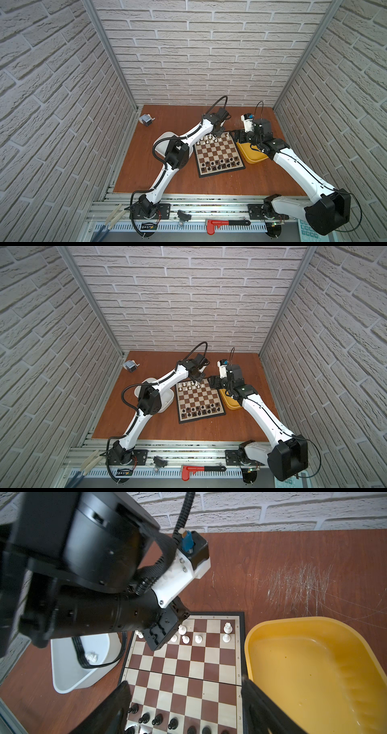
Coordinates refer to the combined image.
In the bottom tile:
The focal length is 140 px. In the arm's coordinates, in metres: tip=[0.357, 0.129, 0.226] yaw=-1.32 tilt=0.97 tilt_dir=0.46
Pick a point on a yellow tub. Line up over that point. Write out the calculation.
Yellow tub: pixel (303, 670)
Going straight down, the gripper lands at: (213, 685)
Gap right in the image ~ 0.165 m
Gap up in the image ~ 0.022 m
Image right, in the arm's axes = (cos(yaw), sin(yaw)) = (cos(-1.32), sin(-1.32)) = (0.248, -0.969)
Image up, in the arm's axes = (-sin(yaw), cos(yaw)) = (0.969, 0.248)
Move = gap right * image right + gap up * image up = 0.165 * (0.248, -0.969) + 0.022 * (0.969, 0.248) = (0.062, -0.154) m
New position = tip + move = (0.357, 0.129) + (0.062, -0.154) = (0.419, -0.025) m
Length of the move = sqrt(0.062**2 + (-0.154)**2) = 0.166 m
Lined up already (within 0.02 m)? 0.166 >= 0.02, so no
